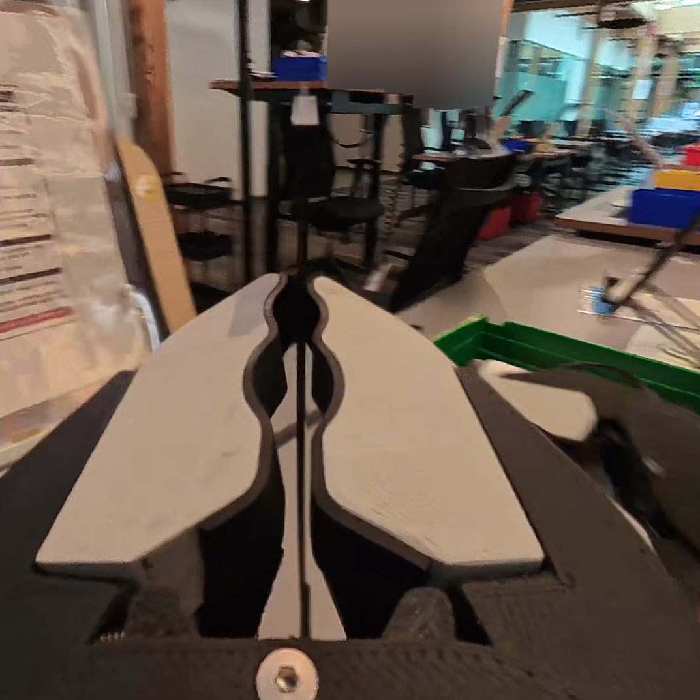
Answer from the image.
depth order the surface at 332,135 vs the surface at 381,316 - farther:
surface at 332,135
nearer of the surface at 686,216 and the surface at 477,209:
surface at 477,209
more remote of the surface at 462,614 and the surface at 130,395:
surface at 130,395
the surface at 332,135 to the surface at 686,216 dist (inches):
81.2
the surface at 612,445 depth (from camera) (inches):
9.2
